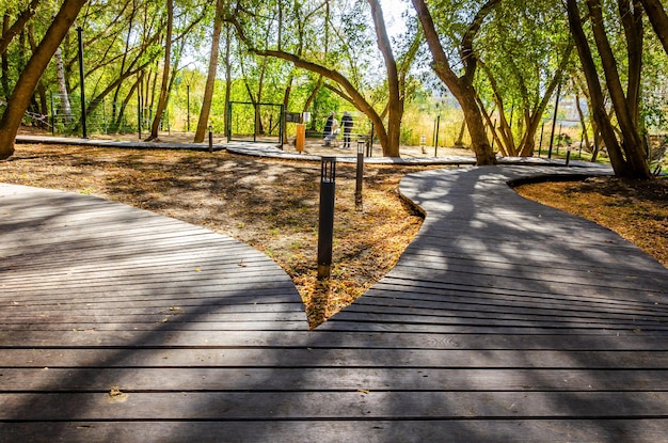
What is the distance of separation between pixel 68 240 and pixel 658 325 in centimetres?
448

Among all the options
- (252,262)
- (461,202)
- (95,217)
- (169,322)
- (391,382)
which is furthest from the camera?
(461,202)

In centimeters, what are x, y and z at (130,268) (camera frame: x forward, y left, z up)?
(361, 148, -34)

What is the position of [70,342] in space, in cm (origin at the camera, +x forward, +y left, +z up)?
(249, 132, -61)

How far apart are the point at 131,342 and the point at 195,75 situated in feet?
136

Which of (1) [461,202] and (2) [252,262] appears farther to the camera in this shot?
(1) [461,202]

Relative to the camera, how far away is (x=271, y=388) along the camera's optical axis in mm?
2123

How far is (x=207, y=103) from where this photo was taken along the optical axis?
16.1 meters

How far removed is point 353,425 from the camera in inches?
75.2

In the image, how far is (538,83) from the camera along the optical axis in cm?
1683

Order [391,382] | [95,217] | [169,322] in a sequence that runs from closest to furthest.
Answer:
[391,382] < [169,322] < [95,217]

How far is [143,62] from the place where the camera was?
2284 cm

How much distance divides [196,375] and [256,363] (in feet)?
0.90

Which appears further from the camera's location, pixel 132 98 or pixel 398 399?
pixel 132 98

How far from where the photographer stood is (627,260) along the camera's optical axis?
4.34m

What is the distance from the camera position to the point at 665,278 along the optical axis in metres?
3.91

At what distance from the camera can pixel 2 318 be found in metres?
2.74

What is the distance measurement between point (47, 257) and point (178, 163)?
687 centimetres

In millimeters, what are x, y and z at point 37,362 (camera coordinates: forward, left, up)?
(2281, 1364, -649)

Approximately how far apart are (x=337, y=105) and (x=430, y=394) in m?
32.2

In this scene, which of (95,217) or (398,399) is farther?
(95,217)

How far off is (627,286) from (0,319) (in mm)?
4133

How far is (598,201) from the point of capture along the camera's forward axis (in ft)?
25.5
